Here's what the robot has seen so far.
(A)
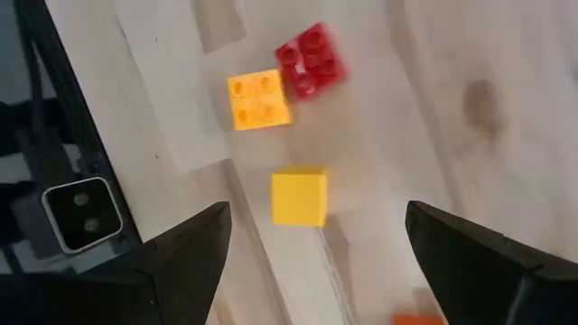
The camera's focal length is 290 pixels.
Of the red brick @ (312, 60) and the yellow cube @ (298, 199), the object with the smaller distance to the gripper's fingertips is the yellow cube.
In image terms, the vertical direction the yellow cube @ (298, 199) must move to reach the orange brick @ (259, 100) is up.
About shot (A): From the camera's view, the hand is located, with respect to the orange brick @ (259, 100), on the right.
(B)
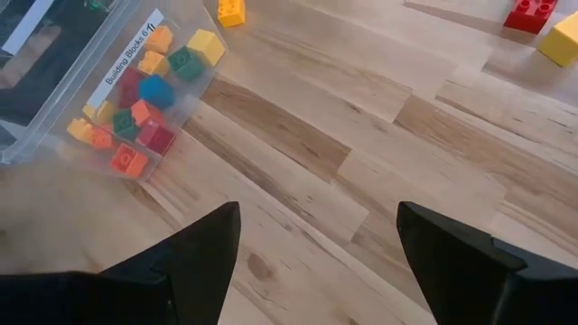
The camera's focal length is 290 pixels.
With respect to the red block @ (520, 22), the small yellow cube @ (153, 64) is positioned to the left in the frame.
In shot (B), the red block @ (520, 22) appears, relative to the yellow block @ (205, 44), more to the right.
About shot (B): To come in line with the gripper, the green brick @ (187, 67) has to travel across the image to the right.
